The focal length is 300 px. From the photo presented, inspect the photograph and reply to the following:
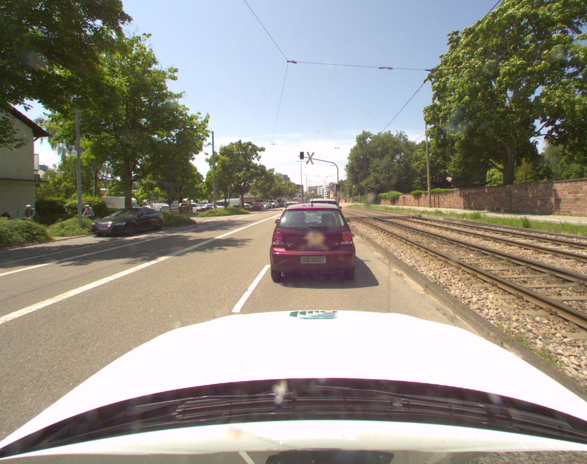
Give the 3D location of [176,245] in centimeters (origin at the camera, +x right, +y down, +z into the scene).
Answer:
(-415, 43, 1098)

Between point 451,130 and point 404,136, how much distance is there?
5025 cm

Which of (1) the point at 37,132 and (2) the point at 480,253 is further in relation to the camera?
(1) the point at 37,132

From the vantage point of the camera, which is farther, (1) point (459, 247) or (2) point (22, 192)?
(2) point (22, 192)

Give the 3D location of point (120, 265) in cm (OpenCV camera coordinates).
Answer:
(-423, 77, 768)

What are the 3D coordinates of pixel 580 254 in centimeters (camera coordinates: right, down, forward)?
(760, 58, 748)

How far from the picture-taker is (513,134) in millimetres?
20837

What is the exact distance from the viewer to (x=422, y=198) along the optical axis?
3930cm

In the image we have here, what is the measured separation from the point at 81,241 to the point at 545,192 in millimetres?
26000

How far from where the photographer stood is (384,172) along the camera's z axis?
215 ft

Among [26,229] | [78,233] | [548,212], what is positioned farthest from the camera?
[548,212]

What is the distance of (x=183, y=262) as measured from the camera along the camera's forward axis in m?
7.77

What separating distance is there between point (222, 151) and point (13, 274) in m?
35.5

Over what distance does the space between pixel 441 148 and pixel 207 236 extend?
2267 cm

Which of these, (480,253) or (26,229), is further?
(26,229)

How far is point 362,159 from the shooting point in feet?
227

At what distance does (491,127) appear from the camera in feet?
58.9

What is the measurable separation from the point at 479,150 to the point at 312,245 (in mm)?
24571

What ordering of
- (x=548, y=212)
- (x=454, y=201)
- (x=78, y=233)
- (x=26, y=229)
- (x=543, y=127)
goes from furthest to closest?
(x=454, y=201) → (x=543, y=127) → (x=548, y=212) → (x=78, y=233) → (x=26, y=229)

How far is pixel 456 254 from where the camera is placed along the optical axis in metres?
8.05

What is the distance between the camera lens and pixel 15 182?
762 inches

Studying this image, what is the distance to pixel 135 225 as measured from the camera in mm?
16469

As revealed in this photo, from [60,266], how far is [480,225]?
17.2 meters
